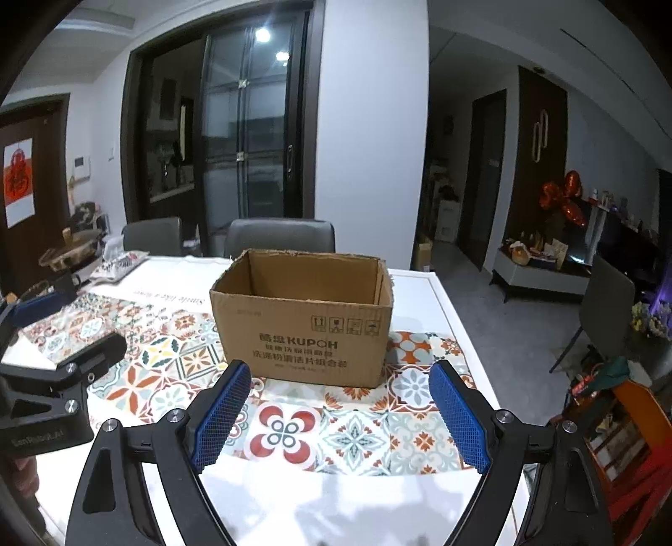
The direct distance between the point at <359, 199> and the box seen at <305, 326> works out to 1228 millimeters.
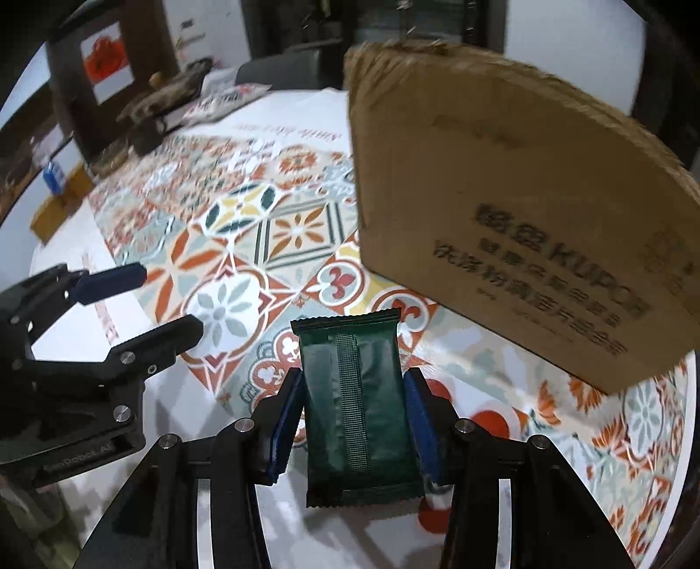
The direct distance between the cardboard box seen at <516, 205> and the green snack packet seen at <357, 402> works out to 103 millimeters.
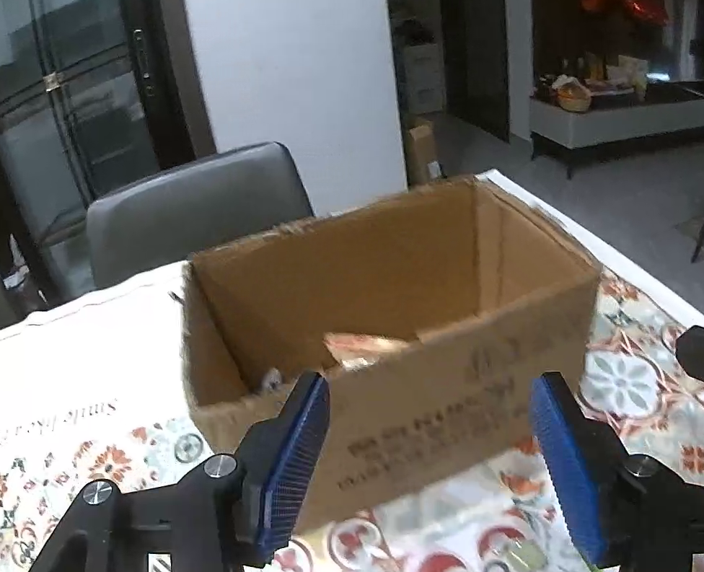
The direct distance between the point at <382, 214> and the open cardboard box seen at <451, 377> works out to 147 millimeters.
